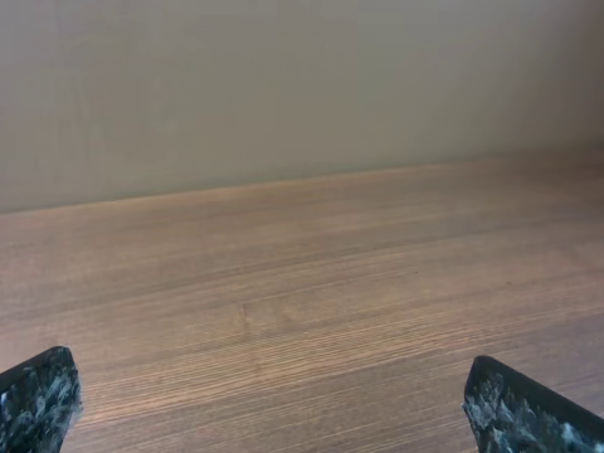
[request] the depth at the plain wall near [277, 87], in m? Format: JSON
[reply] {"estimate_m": 0.593}
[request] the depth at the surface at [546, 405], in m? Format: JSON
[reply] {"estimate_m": 0.072}
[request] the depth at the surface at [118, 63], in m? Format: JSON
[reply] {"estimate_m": 0.510}
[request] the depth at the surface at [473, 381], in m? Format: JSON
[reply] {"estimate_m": 0.095}
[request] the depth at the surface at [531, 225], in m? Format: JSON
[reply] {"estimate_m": 0.532}
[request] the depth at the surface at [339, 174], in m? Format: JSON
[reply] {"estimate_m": 0.673}
